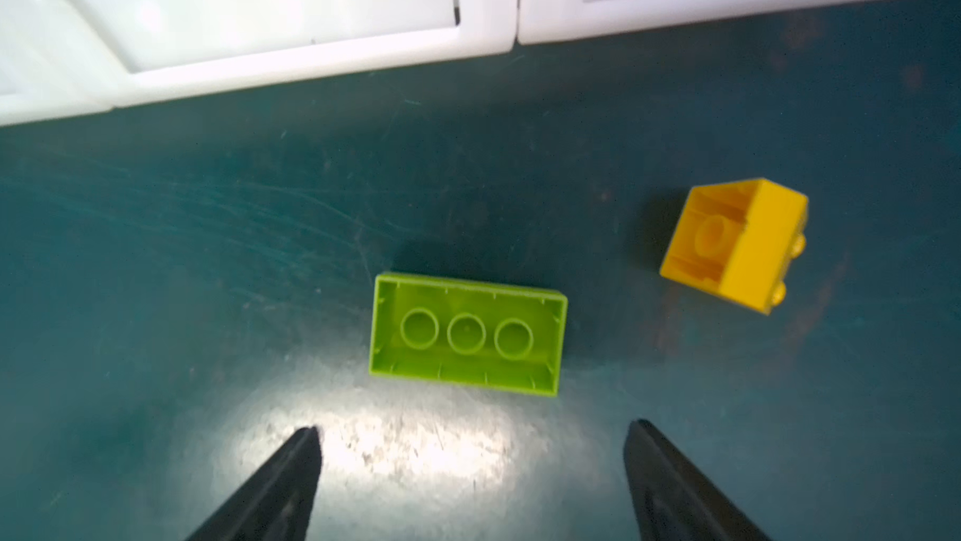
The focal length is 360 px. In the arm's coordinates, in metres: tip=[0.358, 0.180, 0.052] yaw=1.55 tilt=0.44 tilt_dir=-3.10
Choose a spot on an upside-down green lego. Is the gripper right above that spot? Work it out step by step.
Upside-down green lego: pixel (469, 333)
Spot straight below the gripper: (471, 395)
Gap right in the image ≈ -0.002 m
Gap up in the image ≈ 0.025 m
Image right, in the arm's axes = (cos(yaw), sin(yaw)) = (cos(1.55), sin(1.55)) = (0.021, 1.000)
Image up, in the arm's axes = (-sin(yaw), cos(yaw)) = (-1.000, 0.021)
Move = gap right × image right + gap up × image up = -0.002 × (0.021, 1.000) + 0.025 × (-1.000, 0.021) = (-0.025, -0.001) m
New position = tip + move = (0.358, 0.180) + (-0.025, -0.001) = (0.333, 0.179) m
Length of the move = √((-0.025)² + (-0.001)²) = 0.025 m
Lined up (within 0.02 m)? 0.025 ≥ 0.02, so no
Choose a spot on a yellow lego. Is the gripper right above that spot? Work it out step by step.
Yellow lego: pixel (736, 244)
Spot straight below the gripper: (471, 395)
Gap right in the image ≈ 0.073 m
Gap up in the image ≈ 0.055 m
Image right, in the arm's axes = (cos(yaw), sin(yaw)) = (cos(1.55), sin(1.55)) = (0.021, 1.000)
Image up, in the arm's axes = (-sin(yaw), cos(yaw)) = (-1.000, 0.021)
Move = gap right × image right + gap up × image up = 0.073 × (0.021, 1.000) + 0.055 × (-1.000, 0.021) = (-0.053, 0.074) m
New position = tip + move = (0.358, 0.180) + (-0.053, 0.074) = (0.305, 0.254) m
Length of the move = √((-0.053)² + 0.074²) = 0.091 m
Lined up (within 0.02 m)? 0.091 ≥ 0.02, so no
